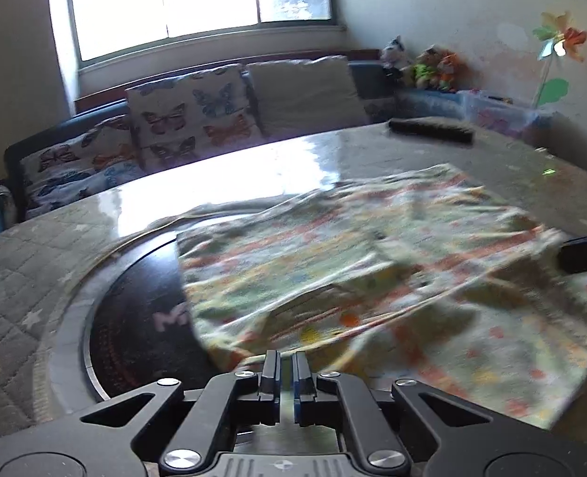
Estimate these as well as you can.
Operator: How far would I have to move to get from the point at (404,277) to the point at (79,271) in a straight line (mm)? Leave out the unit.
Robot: 302
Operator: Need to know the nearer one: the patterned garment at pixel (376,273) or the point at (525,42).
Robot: patterned garment at pixel (376,273)
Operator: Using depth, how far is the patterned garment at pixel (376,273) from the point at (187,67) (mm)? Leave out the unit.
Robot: 2452
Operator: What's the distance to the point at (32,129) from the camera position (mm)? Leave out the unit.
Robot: 1445
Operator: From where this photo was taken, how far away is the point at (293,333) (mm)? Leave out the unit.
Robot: 213
